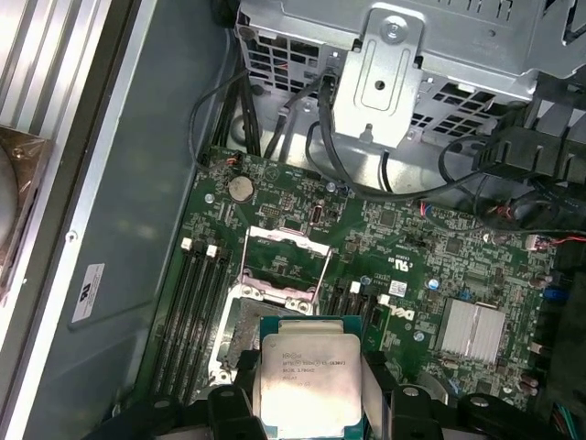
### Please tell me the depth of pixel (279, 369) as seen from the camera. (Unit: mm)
154

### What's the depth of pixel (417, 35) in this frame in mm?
224

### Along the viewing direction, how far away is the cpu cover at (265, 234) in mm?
298

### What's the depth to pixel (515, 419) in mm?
96

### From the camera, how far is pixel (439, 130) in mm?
305

